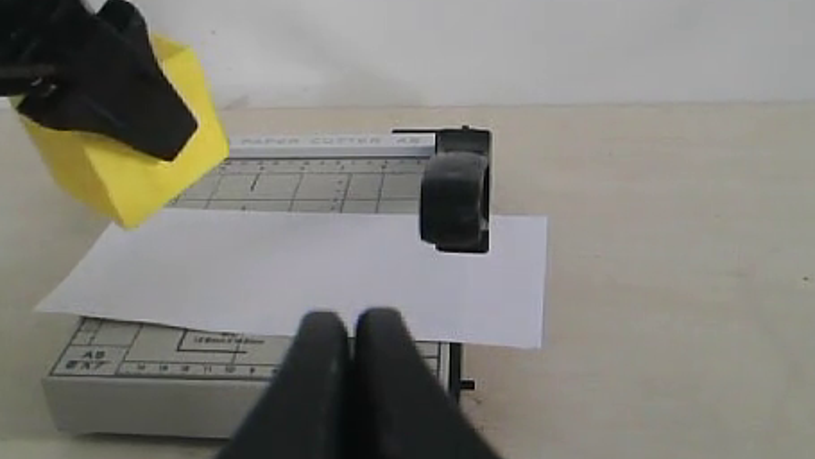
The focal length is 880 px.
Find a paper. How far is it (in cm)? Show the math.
Location: (217, 271)
Edges: (71, 271), (544, 282)
Span in the image = sqrt((544 - 71)**2 + (282 - 271)**2) = 473 px
True span ~ 24.2 cm
Distance = focal length * true span / span in the image = 880 * 24.2 / 473 = 45.0 cm
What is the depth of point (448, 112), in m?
0.701
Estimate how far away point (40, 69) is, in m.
0.319
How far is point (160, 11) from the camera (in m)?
0.710
